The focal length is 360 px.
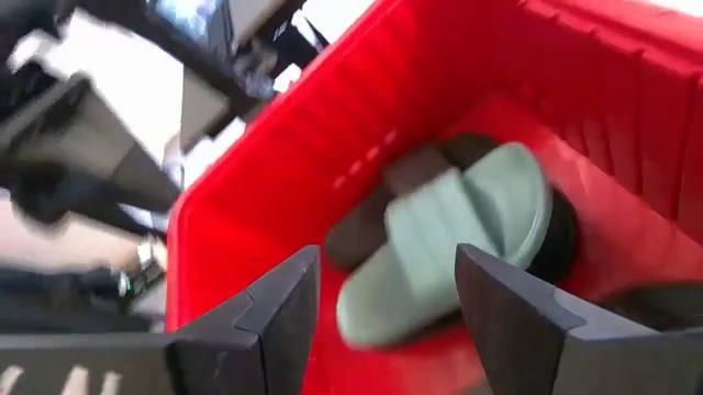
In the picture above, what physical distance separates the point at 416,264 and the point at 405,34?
0.845 ft

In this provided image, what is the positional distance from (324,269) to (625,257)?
0.36 m

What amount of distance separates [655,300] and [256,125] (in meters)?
0.39

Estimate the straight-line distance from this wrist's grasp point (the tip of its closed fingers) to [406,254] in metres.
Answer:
0.19

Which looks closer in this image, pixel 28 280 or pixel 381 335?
pixel 381 335

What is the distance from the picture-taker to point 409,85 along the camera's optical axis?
43.7cm

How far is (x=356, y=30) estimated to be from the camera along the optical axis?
1.251 feet

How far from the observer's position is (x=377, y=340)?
1.169 feet

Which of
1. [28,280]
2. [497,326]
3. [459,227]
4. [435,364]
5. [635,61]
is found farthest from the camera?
[28,280]

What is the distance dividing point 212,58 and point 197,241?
0.826ft

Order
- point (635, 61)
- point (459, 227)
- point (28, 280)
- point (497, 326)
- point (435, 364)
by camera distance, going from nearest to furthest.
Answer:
point (497, 326) < point (635, 61) < point (459, 227) < point (435, 364) < point (28, 280)

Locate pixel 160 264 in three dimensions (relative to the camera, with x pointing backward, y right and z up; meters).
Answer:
(-0.718, -0.396, -0.134)

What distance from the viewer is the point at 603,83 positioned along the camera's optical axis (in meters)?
0.24

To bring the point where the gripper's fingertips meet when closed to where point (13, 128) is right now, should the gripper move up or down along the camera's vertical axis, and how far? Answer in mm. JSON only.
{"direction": "up", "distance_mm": 57}

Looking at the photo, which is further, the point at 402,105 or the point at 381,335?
the point at 402,105

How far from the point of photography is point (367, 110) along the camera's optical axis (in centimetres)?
44.2

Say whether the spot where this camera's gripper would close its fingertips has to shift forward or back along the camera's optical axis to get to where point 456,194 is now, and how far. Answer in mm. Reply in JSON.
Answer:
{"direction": "forward", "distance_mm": 186}

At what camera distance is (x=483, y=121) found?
471mm

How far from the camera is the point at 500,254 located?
268 mm

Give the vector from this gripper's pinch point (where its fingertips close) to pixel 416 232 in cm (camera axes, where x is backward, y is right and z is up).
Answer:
(-19.3, 4.1, -0.9)

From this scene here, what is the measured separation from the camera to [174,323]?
34.3 centimetres

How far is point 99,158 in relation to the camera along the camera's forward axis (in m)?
0.22

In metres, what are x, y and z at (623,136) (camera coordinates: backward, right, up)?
(-0.273, 0.207, 0.048)

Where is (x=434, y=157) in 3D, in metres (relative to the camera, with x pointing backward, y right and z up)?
(-0.424, 0.093, 0.050)

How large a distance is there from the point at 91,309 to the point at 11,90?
0.81 metres

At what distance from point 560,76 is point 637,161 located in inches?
3.59

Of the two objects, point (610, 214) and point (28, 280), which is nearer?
point (610, 214)
